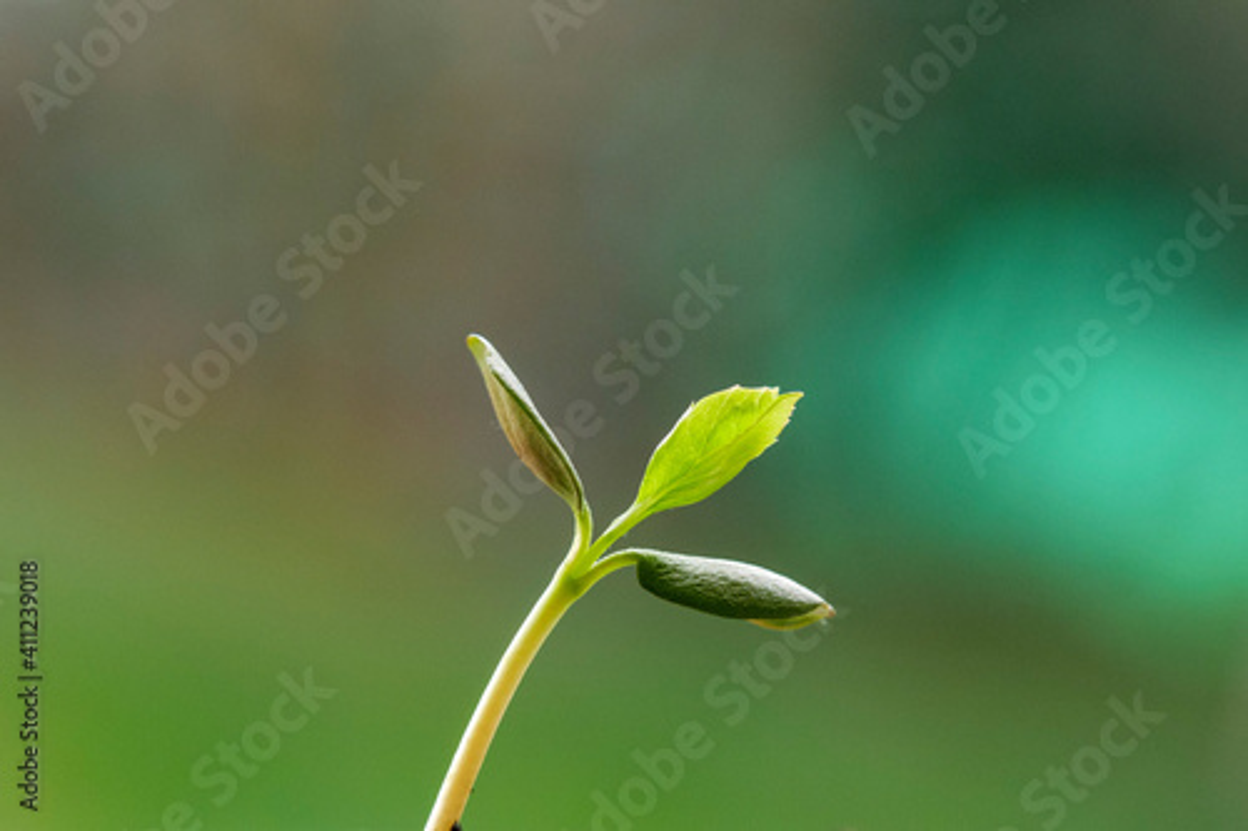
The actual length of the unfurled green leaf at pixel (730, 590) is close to 1.7 centimeters.
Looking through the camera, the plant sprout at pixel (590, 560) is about 15.3 centimeters away.
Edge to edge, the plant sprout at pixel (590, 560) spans 3.7 centimeters.
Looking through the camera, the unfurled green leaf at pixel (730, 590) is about 14.4 centimeters away.
